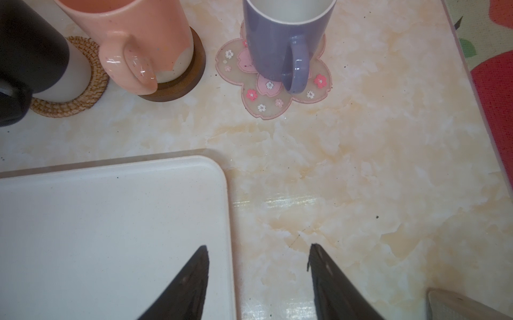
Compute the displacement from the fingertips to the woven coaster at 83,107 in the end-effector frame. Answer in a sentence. It needs 21.8 cm left, 3.8 cm up and 15.9 cm forward.
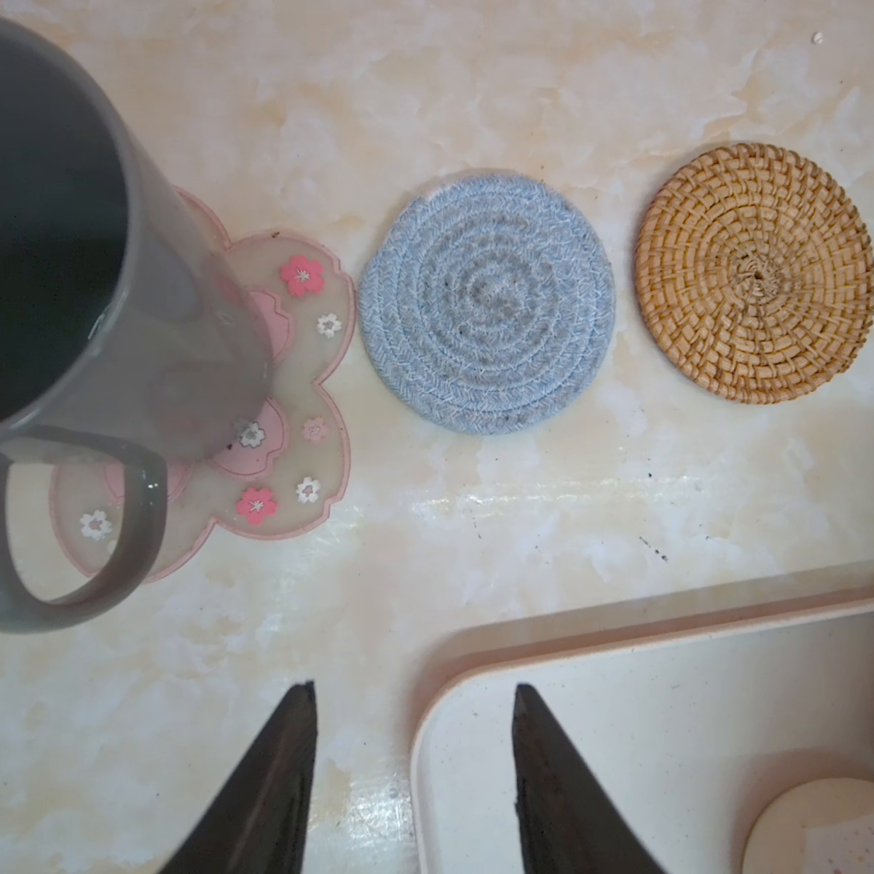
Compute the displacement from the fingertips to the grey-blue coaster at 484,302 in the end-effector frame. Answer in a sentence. It needs 2.9 cm right, 4.0 cm up and 14.4 cm forward.
